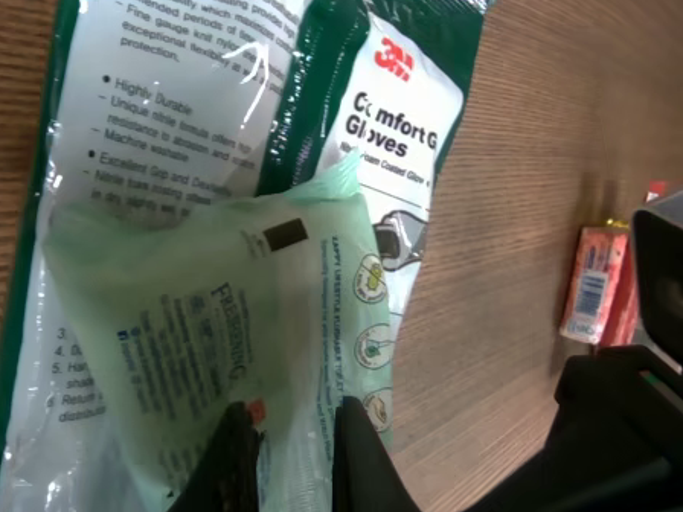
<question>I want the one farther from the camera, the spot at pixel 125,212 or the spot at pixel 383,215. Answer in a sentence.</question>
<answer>That would be the spot at pixel 383,215.</answer>
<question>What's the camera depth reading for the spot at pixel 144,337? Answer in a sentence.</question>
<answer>It's 0.093 meters away.</answer>
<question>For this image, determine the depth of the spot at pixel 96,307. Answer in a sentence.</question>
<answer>It's about 0.091 meters away.</answer>
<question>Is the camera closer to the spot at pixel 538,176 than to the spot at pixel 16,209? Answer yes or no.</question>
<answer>no</answer>
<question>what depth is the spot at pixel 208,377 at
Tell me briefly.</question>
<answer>0.100 meters or so.</answer>
